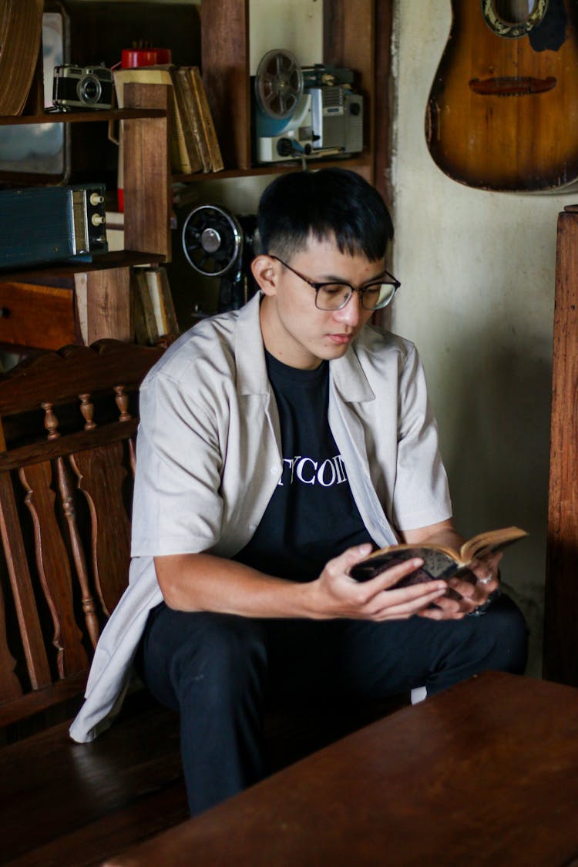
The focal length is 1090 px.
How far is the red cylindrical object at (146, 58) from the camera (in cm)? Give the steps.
Endpoints: (120, 59), (171, 56)
Actual span ~ 13.7 cm
Span in pixels = sqrt((171 - 120)**2 + (59 - 56)**2) = 51 px
Depth = focal length * actual span / span in pixels = 1090 * 13.7 / 51 = 292.8 cm
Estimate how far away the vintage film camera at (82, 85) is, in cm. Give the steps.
Endpoints: (52, 88), (113, 88)
Actual span ~ 13.2 cm
Span in pixels = 113 - 52 = 61 px
Depth = focal length * actual span / span in pixels = 1090 * 13.2 / 61 = 235.9 cm
